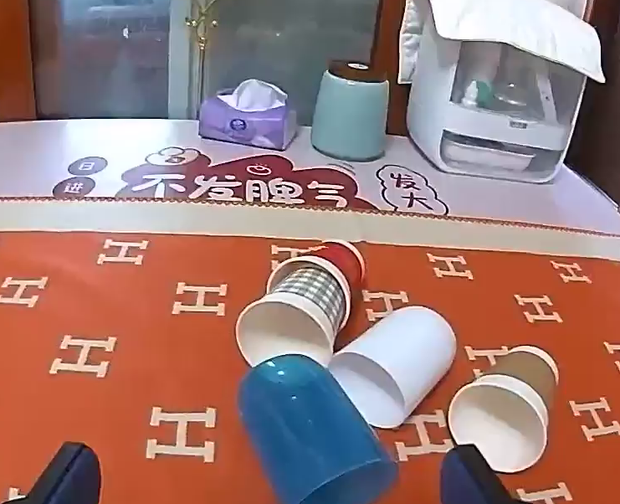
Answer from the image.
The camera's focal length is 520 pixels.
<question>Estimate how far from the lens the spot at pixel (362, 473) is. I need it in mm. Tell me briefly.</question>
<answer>Its depth is about 277 mm.</answer>
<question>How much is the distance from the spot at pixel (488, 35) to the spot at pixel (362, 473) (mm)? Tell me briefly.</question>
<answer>That's roughly 588 mm.</answer>
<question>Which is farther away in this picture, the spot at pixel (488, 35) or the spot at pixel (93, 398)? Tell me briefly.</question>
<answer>Looks like the spot at pixel (488, 35).</answer>
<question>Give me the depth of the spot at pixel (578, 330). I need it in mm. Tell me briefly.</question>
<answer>Approximately 481 mm.</answer>
